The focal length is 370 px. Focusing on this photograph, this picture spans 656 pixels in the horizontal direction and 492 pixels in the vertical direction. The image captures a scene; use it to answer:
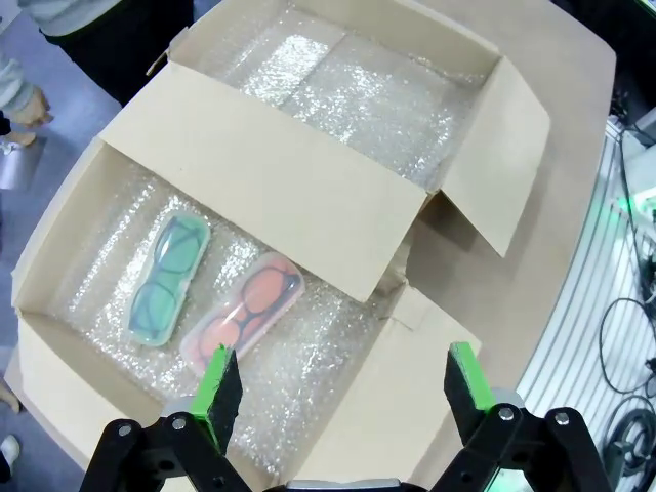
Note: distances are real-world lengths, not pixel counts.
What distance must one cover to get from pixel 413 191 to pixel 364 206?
52 mm

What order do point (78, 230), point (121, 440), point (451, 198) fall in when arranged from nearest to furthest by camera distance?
point (121, 440) → point (451, 198) → point (78, 230)

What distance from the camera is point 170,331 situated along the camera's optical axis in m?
0.40

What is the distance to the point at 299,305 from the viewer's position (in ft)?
1.39

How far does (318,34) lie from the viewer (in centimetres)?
51.1

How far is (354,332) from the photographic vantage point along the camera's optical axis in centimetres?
41.9

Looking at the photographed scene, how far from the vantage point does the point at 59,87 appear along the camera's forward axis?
1544 mm

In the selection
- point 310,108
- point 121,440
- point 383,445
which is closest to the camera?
point 121,440

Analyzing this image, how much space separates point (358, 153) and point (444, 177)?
8.9 centimetres

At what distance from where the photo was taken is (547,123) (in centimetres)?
42.9

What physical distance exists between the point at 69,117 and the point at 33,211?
1.706 feet

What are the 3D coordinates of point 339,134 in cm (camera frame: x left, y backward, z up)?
(-1.6, -47.0, 15.3)

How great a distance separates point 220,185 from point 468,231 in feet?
1.00

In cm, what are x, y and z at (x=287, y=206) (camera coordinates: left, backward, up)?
(3.8, -35.1, 4.3)

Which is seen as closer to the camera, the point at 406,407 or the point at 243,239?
the point at 406,407

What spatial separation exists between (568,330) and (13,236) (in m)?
2.12

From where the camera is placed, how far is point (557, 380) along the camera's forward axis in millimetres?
547

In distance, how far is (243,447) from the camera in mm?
381

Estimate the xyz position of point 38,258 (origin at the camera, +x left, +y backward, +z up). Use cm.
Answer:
(33.1, -33.5, -0.8)

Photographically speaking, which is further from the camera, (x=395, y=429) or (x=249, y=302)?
(x=249, y=302)

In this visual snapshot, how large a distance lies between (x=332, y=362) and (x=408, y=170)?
10.02 inches

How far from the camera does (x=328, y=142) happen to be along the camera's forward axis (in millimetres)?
367

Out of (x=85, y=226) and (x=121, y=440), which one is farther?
(x=85, y=226)
